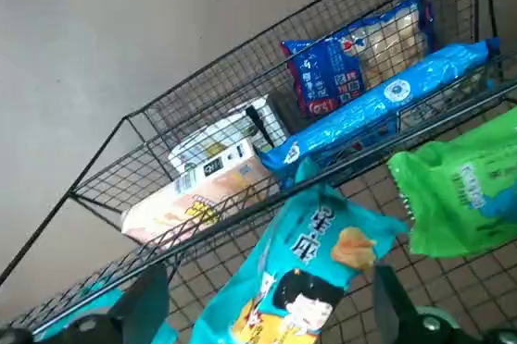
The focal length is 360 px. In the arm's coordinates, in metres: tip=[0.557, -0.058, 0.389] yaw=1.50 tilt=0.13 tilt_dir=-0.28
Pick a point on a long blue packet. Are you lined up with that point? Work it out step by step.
Long blue packet: at (270, 313)
Going straight down, the gripper lands at: (273, 269)
Offset right in the image: about -0.001 m
Offset up in the image: about -0.016 m
Image right, in the arm's axes = (cos(yaw), sin(yaw)) = (cos(1.50), sin(1.50)) = (0.071, 0.997)
Image up, in the arm's axes = (-sin(yaw), cos(yaw)) = (-0.997, 0.071)
Move = offset right * image right + offset up * image up = -0.001 * (0.071, 0.997) + (-0.016) * (-0.997, 0.071) = (0.016, -0.002) m
Target = tip + move = (0.557, -0.058) + (0.016, -0.002) = (0.573, -0.060) m
Length of the move = sqrt(0.016^2 + (-0.002)^2) = 0.016 m
Lined up (within 0.02 m)? 0.016 < 0.02, so yes
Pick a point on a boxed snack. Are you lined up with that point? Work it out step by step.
Boxed snack: at (190, 200)
Going straight down, the gripper lands at: (273, 269)
Offset right in the image: about -0.096 m
Offset up in the image: about -0.045 m (measured parallel to the ground, though from here the point appears above the landing spot)
Image right, in the arm's axes = (cos(yaw), sin(yaw)) = (cos(1.50), sin(1.50)) = (0.071, 0.997)
Image up, in the arm's axes = (-sin(yaw), cos(yaw)) = (-0.997, 0.071)
Move = offset right * image right + offset up * image up = -0.096 * (0.071, 0.997) + (-0.045) * (-0.997, 0.071) = (0.038, -0.099) m
Target = tip + move = (0.557, -0.058) + (0.038, -0.099) = (0.595, -0.157) m
Length of the move = sqrt(0.038^2 + (-0.099)^2) = 0.106 m
Lined up (within 0.02 m)? 0.106 >= 0.02, so no
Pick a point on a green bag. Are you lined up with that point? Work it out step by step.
Green bag: at (480, 189)
Going straight down, the gripper lands at: (273, 269)
Offset right in the image: about 0.081 m
Offset up in the image: about 0.040 m
Image right, in the arm's axes = (cos(yaw), sin(yaw)) = (cos(1.50), sin(1.50)) = (0.071, 0.997)
Image up, in the arm's axes = (-sin(yaw), cos(yaw)) = (-0.997, 0.071)
Move = offset right * image right + offset up * image up = 0.081 * (0.071, 0.997) + 0.040 * (-0.997, 0.071) = (-0.034, 0.084) m
Target = tip + move = (0.557, -0.058) + (-0.034, 0.084) = (0.523, 0.026) m
Length of the move = sqrt((-0.034)^2 + 0.084^2) = 0.091 m
Lined up (within 0.02 m)? 0.091 >= 0.02, so no
